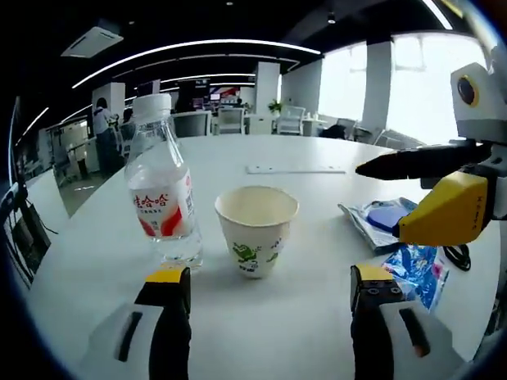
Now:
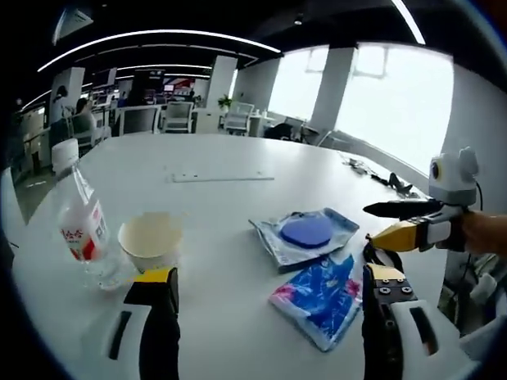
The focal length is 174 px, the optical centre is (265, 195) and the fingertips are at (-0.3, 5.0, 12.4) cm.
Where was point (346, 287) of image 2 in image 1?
[431, 268]
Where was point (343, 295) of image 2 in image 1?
[430, 276]
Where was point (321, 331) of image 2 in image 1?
[421, 306]
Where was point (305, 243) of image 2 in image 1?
[392, 227]
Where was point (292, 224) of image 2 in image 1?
[376, 211]
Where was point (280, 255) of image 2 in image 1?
[373, 237]
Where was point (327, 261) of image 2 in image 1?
[412, 245]
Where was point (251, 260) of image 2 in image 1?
[343, 244]
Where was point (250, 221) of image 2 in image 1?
[340, 206]
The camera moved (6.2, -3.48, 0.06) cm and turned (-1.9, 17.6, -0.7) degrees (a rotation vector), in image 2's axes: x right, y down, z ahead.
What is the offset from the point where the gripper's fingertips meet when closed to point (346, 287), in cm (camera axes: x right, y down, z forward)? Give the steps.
Same point in image 1: (431, 268)
Lens distortion: too large to triangulate
Estimated depth ~ 21.6 cm
Right of the camera ~ 12.2 cm
Down from the camera ~ 13.9 cm
From the fingertips = (right, down, depth) - fingertips = (12.2, 13.9, 21.6) - (-0.3, 5.0, 12.4) = (12.5, 8.9, 9.2) cm
Would closing now pinch that exact spot? no
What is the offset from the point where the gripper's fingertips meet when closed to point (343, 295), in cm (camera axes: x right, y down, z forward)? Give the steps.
Same point in image 1: (430, 276)
Lens distortion: too large to triangulate
Estimated depth ~ 20.1 cm
Right of the camera ~ 11.3 cm
Down from the camera ~ 14.3 cm
From the fingertips = (right, down, depth) - fingertips = (11.3, 14.3, 20.1) - (-0.3, 5.0, 12.4) = (11.6, 9.3, 7.7) cm
Would closing now pinch that exact spot? no
